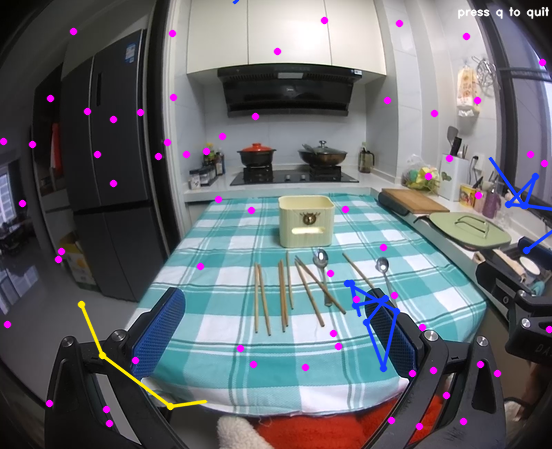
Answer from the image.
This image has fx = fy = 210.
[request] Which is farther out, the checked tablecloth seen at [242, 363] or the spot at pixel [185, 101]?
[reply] the spot at pixel [185, 101]
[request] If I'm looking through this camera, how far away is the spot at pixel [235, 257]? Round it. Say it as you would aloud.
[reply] twenty-three inches
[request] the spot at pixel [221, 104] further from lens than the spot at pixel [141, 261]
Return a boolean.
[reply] true
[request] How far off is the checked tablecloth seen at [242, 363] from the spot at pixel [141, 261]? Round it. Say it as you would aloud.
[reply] forty-six inches
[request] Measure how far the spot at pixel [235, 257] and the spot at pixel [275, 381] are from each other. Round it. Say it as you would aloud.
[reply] fifteen inches
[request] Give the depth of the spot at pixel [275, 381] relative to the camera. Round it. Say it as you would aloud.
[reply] ten inches
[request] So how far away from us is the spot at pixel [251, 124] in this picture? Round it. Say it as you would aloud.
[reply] fifty-seven inches
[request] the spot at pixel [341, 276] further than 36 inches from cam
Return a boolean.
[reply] false
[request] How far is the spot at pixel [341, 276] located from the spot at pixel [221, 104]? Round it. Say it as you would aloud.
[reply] fifty-eight inches
